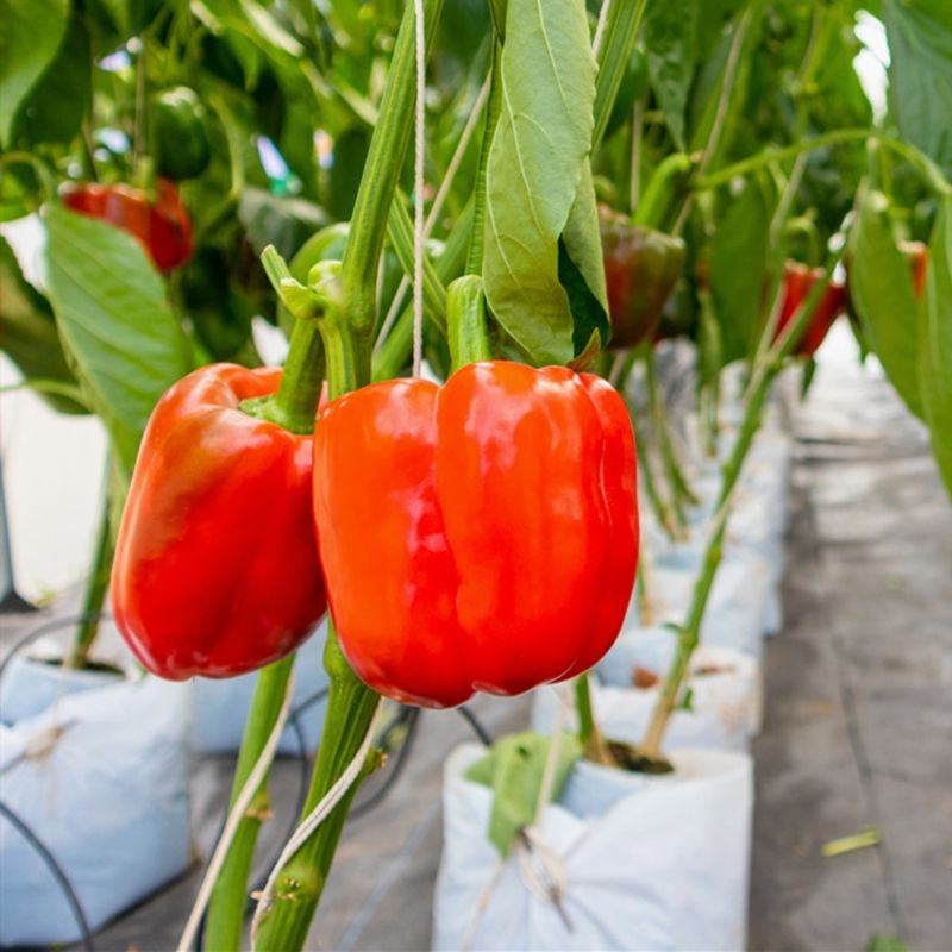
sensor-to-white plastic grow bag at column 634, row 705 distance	118 centimeters
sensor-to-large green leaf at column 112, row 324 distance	66 centimeters
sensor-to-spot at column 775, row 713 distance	169 centimeters
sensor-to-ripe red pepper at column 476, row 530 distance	51 centimeters
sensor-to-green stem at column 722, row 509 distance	108 centimeters
